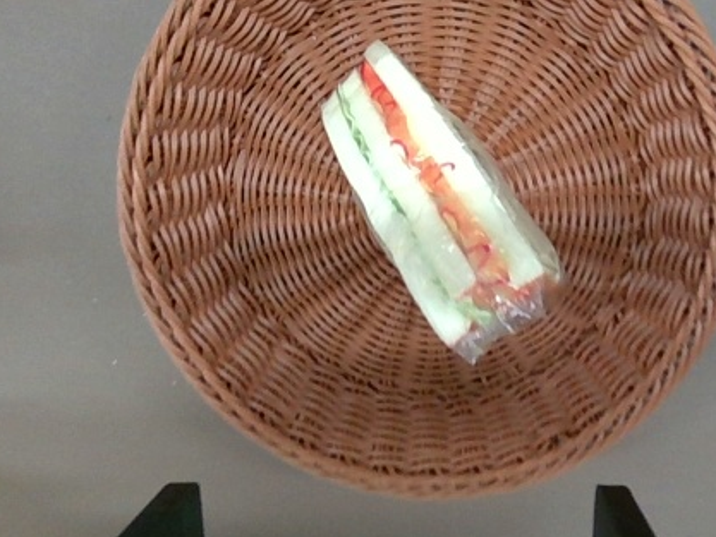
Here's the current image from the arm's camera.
> Measure the gap from the fingertips to the basket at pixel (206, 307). Report lengths in cm. A rough figure will do.
About 21 cm.
